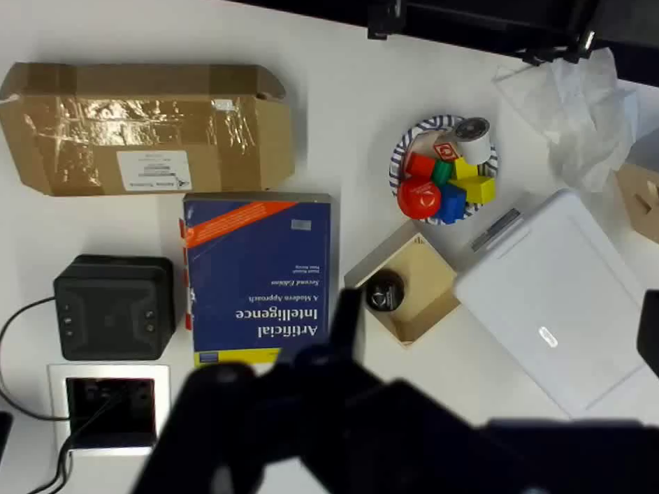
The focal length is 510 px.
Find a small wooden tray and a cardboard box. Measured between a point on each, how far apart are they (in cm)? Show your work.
Small wooden tray: pixel (430, 279), depth ~ 78.2 cm
Cardboard box: pixel (157, 135), depth ~ 59.5 cm
Offset in the image plane ~ 37.0 cm
Depth offset = 78.2 - 59.5 = 18.7 cm
Straight-line distance = sqrt(offset in the image plane**2 + depth offset**2) = sqrt(37.0**2 + 18.7**2) = 41.5 cm
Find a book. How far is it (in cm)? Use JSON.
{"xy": [258, 276], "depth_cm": 69.5}
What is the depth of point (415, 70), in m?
0.680
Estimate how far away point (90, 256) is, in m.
0.689
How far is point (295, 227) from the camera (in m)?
0.681
